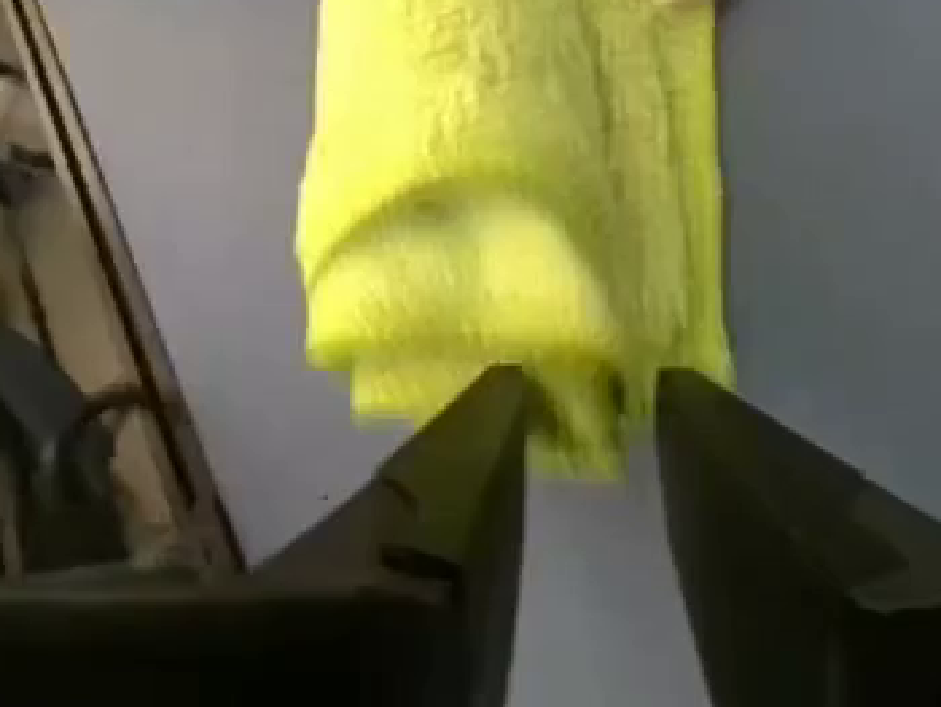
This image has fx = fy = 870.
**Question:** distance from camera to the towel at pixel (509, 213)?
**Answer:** 0.117 m

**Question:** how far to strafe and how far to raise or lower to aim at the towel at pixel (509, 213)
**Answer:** left 0.009 m / up 0.020 m

